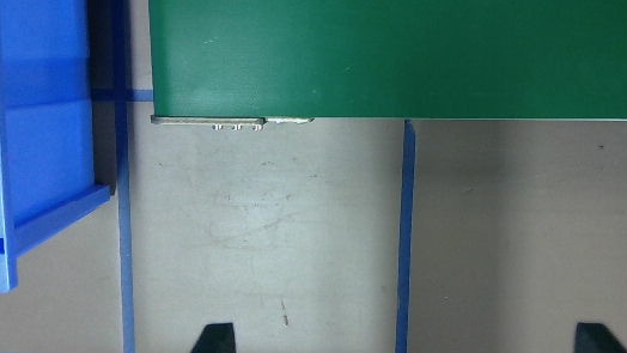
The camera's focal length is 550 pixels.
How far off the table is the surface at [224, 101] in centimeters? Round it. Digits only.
7
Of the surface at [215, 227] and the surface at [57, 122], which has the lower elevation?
surface at [215, 227]
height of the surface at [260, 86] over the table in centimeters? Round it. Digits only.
7
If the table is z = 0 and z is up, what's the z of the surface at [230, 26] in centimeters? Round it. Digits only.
7
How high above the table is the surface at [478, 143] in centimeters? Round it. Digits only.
0
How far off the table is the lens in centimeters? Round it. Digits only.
46
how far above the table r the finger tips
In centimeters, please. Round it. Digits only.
31
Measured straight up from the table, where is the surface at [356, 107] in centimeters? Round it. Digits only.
7
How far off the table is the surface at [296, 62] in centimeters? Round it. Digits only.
7
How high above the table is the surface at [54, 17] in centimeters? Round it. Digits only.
6
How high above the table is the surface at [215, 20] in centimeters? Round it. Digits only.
7
